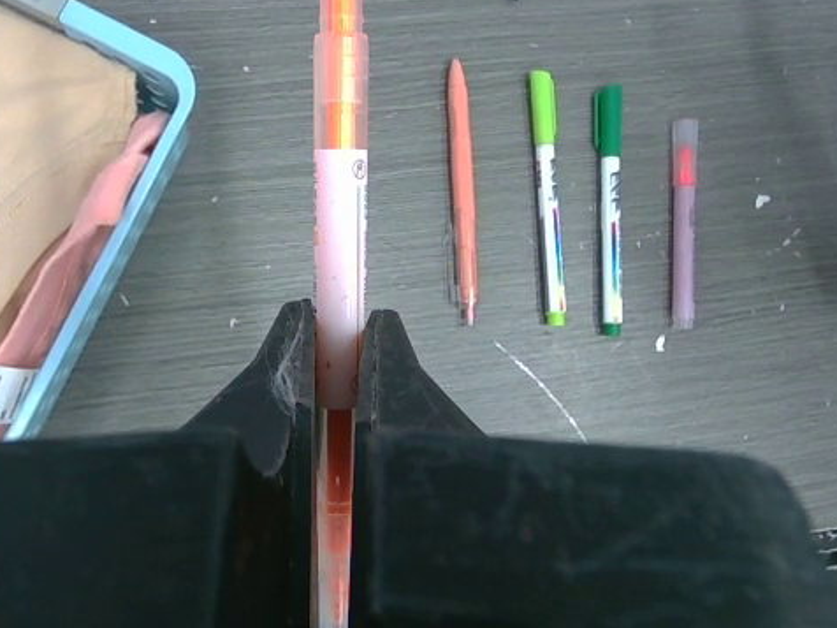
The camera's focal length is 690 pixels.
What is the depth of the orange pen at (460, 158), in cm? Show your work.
Real size: about 14.5 cm
Edges: (455, 58), (469, 324)
Apparent size = sqrt((469 - 455)^2 + (324 - 58)^2) = 266 px
Distance = focal length * real size / apparent size = 690 * 14.5 / 266 = 37.6 cm
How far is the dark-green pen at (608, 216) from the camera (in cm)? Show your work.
Real size: about 13.9 cm
Edges: (607, 87), (609, 335)
Apparent size = sqrt((609 - 607)^2 + (335 - 87)^2) = 248 px
Distance = focal length * real size / apparent size = 690 * 13.9 / 248 = 38.7 cm
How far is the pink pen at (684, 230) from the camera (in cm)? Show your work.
Real size: about 11.9 cm
Edges: (684, 118), (684, 328)
Apparent size = 328 - 118 = 210 px
Distance = focal length * real size / apparent size = 690 * 11.9 / 210 = 39.1 cm
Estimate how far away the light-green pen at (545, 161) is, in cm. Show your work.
Real size: about 14.2 cm
Edges: (539, 69), (556, 325)
Apparent size = sqrt((556 - 539)^2 + (325 - 69)^2) = 257 px
Distance = focal length * real size / apparent size = 690 * 14.2 / 257 = 38.1 cm
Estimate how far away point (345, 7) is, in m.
0.124
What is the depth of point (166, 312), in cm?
35.7
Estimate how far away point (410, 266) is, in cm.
37.4
